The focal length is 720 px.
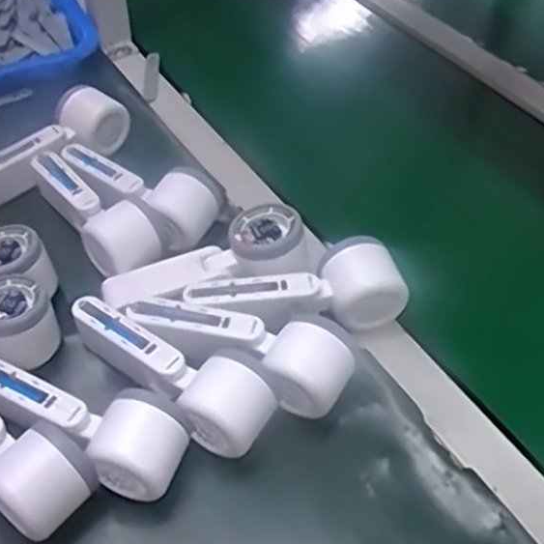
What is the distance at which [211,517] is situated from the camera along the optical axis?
0.474 meters

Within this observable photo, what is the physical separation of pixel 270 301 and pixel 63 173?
0.789 ft

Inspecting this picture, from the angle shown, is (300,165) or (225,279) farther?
(300,165)

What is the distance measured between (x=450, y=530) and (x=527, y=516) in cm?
5.2

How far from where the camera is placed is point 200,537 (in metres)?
0.465

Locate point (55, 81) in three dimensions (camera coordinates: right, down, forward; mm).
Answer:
(-235, -207, 771)

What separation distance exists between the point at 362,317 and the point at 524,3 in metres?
0.852

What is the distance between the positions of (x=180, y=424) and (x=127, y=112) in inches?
13.89

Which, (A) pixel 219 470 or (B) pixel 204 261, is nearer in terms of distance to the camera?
(A) pixel 219 470

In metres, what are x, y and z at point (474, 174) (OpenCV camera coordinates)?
(0.352, -0.170, 1.290)

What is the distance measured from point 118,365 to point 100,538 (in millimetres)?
148

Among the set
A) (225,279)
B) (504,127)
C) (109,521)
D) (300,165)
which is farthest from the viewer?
(504,127)

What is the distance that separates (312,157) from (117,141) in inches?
17.59

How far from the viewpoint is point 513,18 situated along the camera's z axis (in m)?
1.210

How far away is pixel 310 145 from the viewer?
1.085m

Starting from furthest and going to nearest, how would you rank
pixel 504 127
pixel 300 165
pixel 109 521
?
pixel 504 127
pixel 300 165
pixel 109 521

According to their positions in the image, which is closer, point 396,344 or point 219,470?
point 219,470

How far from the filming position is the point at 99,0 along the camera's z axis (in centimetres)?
80.6

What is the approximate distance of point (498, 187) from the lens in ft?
4.242

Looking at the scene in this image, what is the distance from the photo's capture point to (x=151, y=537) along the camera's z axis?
18.24 inches

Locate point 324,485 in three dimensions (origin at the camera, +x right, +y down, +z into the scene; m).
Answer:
(0.035, 0.144, 0.489)

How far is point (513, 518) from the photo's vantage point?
471mm

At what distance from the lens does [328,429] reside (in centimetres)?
50.9
